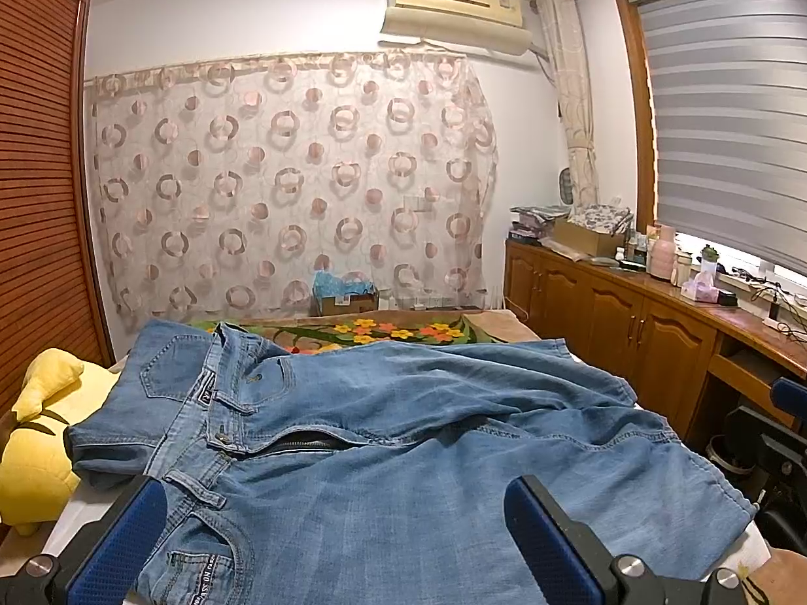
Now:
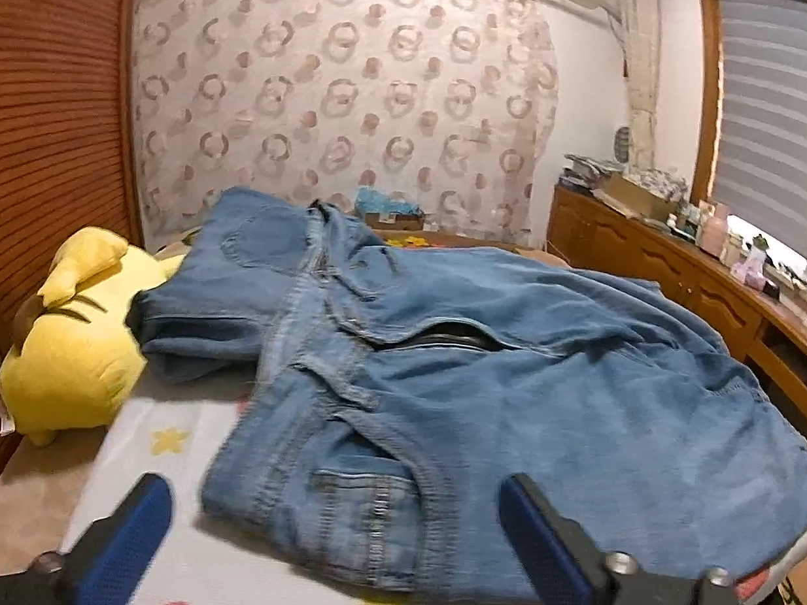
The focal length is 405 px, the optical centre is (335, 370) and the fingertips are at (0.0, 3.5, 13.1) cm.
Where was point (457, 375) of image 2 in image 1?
[296, 476]
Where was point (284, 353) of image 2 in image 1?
[161, 469]
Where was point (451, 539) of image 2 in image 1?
[244, 600]
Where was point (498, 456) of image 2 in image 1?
[298, 541]
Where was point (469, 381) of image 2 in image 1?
[298, 482]
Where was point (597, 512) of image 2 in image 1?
[394, 583]
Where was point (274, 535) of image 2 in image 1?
[140, 591]
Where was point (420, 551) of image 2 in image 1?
out of view
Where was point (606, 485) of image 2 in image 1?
[411, 561]
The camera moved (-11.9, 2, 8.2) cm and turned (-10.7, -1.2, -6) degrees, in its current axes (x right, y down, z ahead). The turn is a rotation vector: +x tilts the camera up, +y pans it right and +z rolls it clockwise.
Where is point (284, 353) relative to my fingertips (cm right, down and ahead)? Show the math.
Match in image 1: (161, 469)
Lens distortion: too large to triangulate
Estimated depth ≈ 25.8 cm
Right of the camera = (x − centre x) × depth / focal length = (284 − 335) × 25.8 / 405 = -3.2 cm
Down from the camera = (y − centre y) × depth / focal length = (353 − 370) × 25.8 / 405 = -1.1 cm
From the fingertips = (right, down, depth) − fingertips = (-3.2, -1.1, 25.8) − (0.0, 3.5, 13.1) = (-3.2, -4.6, 12.7) cm
Would closing now pinch that exact spot? no
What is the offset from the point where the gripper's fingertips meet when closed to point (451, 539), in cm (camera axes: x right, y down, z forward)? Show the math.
Match in image 1: (244, 600)
Lens distortion: too large to triangulate
Estimated depth ≈ 16.9 cm
Right of the camera ≈ 5.3 cm
Down from the camera ≈ 7.8 cm
From the fingertips = (right, down, depth) − fingertips = (5.3, 7.8, 16.9) − (0.0, 3.5, 13.1) = (5.3, 4.3, 3.8) cm
Would closing now pinch that exact spot? no
